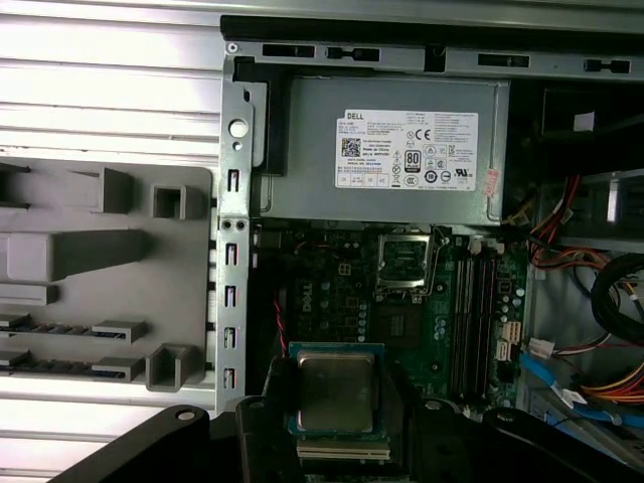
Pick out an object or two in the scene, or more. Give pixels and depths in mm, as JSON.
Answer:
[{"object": "green motherboard", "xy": [342, 313], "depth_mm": 366}, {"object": "cpu", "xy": [336, 391], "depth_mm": 157}, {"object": "metal-framed socket", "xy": [405, 260], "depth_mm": 363}]

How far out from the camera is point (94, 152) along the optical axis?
0.375m

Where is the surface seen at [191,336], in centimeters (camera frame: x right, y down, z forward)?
(-12.3, 8.4, 38.0)

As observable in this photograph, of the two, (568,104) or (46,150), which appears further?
(46,150)

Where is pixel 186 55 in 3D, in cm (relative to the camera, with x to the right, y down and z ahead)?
(-12.4, -17.9, 36.7)

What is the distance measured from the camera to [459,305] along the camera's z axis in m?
0.363

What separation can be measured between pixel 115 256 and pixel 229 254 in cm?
16.8

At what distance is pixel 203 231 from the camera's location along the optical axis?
1.227ft

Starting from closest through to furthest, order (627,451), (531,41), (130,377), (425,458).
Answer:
(425,458) → (531,41) → (627,451) → (130,377)

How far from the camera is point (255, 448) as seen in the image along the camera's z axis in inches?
3.40

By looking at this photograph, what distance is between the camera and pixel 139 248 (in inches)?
14.49

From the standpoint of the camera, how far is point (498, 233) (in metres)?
0.359

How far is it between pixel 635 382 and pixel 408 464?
30.9cm

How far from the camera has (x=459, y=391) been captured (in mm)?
368

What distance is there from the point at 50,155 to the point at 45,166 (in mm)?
13

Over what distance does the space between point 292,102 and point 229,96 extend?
1.33 inches

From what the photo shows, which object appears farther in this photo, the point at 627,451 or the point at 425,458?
the point at 627,451

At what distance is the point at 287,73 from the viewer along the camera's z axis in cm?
20.9
